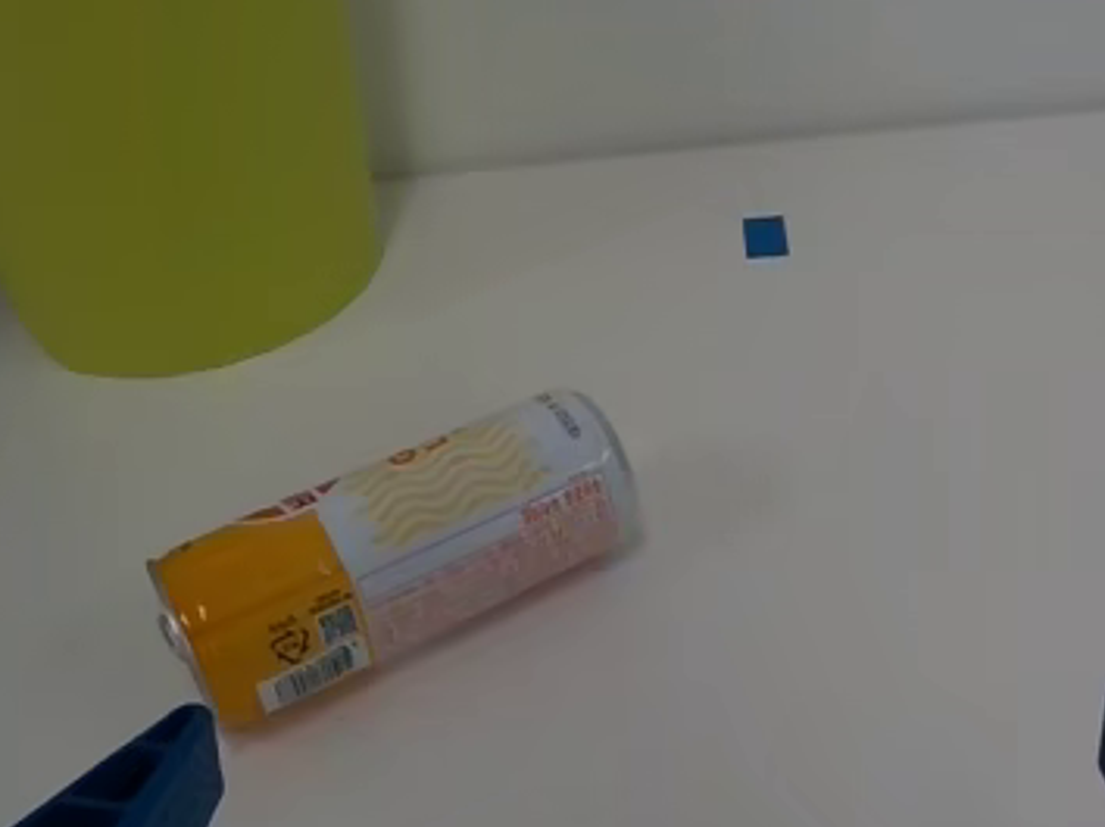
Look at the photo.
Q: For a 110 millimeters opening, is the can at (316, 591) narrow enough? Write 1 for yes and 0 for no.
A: 1
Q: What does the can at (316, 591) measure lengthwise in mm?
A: about 131 millimeters
